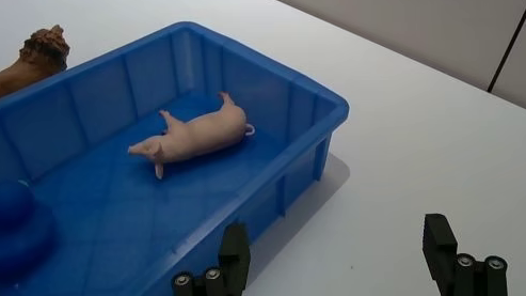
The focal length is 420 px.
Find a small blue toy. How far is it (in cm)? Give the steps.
Position in the image: (18, 223)
Edges: (19, 181), (19, 274)
Size in the image = 274 - 181 = 93 px
Actual size ≈ 5.4 cm
Depth = focal length × actual size / size in the image = 420 × 5.4 / 93 = 24.4 cm
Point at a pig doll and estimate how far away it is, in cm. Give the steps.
Position in the image: (210, 133)
Edges: (140, 154), (239, 107)
Size in the image = √((239 - 140)² + (154 - 107)²) = 110 px
Actual size ≈ 8.6 cm
Depth = focal length × actual size / size in the image = 420 × 8.6 / 110 = 32.8 cm
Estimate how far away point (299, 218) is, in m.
0.32
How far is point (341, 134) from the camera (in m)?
0.39
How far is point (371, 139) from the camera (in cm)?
39.2
